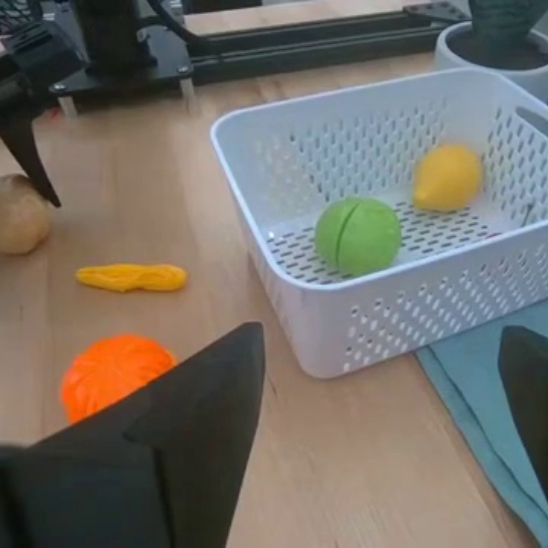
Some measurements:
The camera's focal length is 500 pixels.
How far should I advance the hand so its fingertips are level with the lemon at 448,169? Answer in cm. 24 cm.
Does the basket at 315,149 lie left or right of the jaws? Left.
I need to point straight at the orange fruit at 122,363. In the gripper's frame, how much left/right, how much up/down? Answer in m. 0.11 m to the left and 0.07 m down.
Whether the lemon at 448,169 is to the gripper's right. Yep.
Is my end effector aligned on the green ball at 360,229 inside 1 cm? Nope.
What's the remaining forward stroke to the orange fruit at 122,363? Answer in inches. 4 in.
